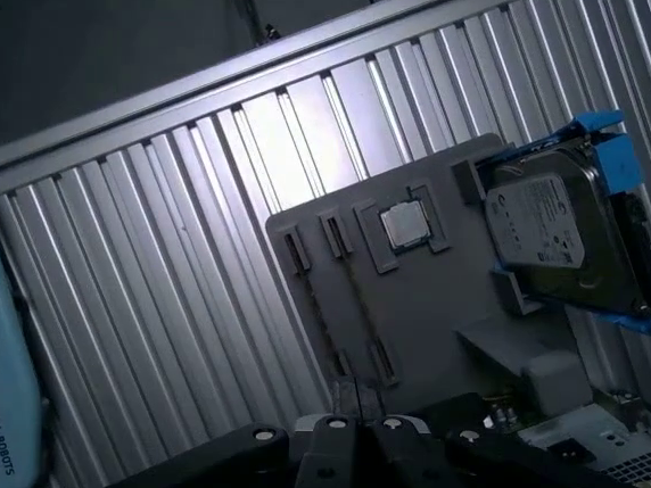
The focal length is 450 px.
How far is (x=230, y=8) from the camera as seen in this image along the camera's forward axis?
1045 millimetres

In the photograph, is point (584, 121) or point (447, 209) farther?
point (447, 209)

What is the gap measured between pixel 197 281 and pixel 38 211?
14.4 cm

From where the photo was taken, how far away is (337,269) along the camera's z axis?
0.368m

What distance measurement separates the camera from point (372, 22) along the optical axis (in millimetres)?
370

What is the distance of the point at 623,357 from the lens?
1.268 ft

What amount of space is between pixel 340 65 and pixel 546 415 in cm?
29.5

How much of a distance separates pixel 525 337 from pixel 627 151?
0.200 metres

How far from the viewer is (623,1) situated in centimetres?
37.8

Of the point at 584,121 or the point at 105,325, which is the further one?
the point at 105,325

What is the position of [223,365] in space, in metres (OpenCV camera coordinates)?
(-0.086, 0.102, 0.375)

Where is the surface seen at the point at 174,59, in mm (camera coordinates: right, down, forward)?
(-352, -430, 1048)

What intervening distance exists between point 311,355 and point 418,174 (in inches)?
6.87

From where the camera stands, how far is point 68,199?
1.226 feet

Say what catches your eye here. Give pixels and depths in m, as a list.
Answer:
- ram (315,305): 0.370 m
- grey holder (436,303): 0.372 m

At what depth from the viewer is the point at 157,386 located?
37.4 cm

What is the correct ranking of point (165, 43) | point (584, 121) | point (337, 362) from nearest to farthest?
point (584, 121), point (337, 362), point (165, 43)

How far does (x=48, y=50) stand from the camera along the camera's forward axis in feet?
3.486
